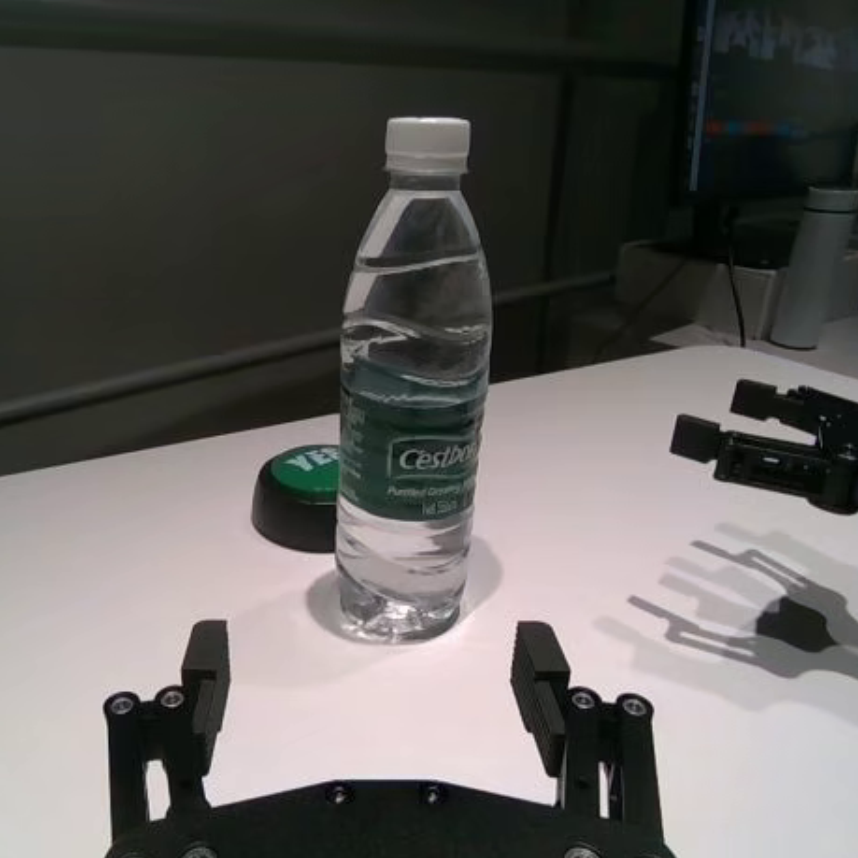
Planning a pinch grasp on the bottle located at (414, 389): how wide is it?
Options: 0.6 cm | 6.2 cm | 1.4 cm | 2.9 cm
6.2 cm
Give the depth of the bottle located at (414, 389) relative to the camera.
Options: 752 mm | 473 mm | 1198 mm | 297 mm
297 mm
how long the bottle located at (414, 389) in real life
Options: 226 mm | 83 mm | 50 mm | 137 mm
226 mm
